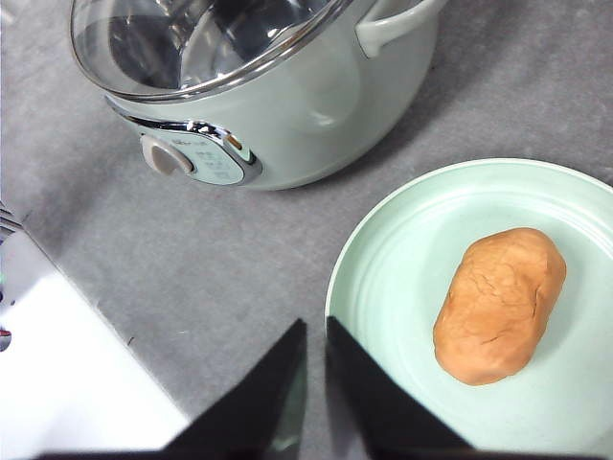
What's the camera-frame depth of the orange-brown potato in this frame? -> 0.217m
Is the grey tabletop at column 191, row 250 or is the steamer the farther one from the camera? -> the grey tabletop
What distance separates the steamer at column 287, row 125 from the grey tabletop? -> 0.164m
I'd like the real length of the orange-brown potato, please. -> 0.088m
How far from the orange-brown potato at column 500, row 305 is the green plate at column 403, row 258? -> 0.089m
